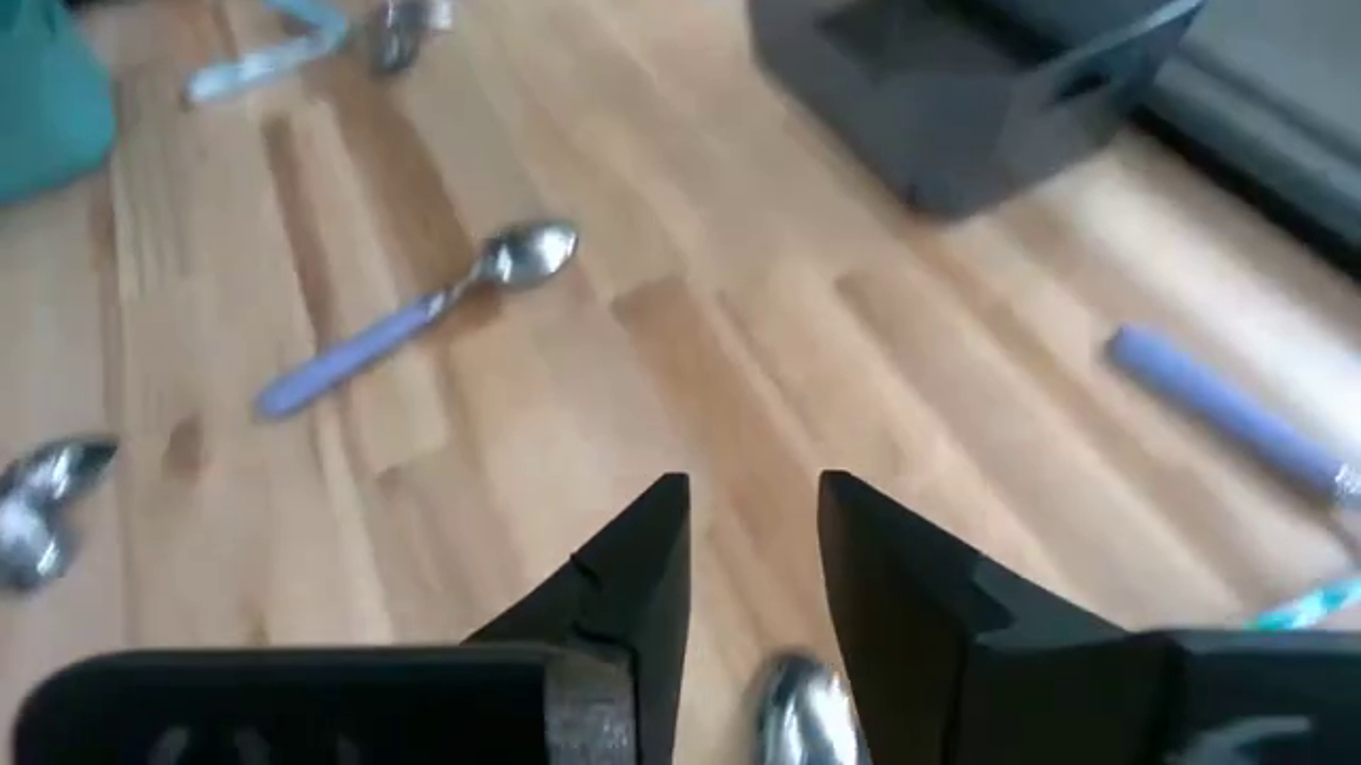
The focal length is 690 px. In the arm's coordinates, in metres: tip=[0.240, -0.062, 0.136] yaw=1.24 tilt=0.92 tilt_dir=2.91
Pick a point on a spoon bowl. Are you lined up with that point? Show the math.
Spoon bowl: at (804, 712)
Where the gripper would land if it went straight down: (777, 672)
Gap right in the image: about 0.009 m
Gap up in the image: about -0.013 m
Image right, in the arm's axes = (cos(yaw), sin(yaw)) = (cos(1.24), sin(1.24)) = (0.325, 0.946)
Image up, in the arm's axes = (-sin(yaw), cos(yaw)) = (-0.946, 0.325)
Move = gap right * image right + gap up * image up = 0.009 * (0.325, 0.946) + (-0.013) * (-0.946, 0.325) = (0.015, 0.004) m
New position = tip + move = (0.240, -0.062) + (0.015, 0.004) = (0.255, -0.058) m
Distance to move = sqrt(0.015^2 + 0.004^2) = 0.016 m
Lined up (within 0.02 m)? 0.016 < 0.02, so yes
